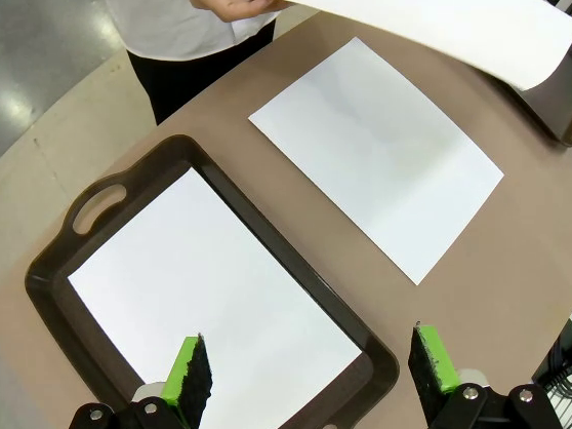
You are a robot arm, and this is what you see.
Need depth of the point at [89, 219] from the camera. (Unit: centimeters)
Roughly 42.5 centimeters
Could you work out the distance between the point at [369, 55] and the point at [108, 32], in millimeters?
Roughly 1557 millimeters
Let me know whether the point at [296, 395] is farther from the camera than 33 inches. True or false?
False
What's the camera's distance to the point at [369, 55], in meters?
Roughly 0.501 meters
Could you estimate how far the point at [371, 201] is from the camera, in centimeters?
Roughly 44.6 centimeters
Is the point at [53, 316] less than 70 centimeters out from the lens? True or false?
True
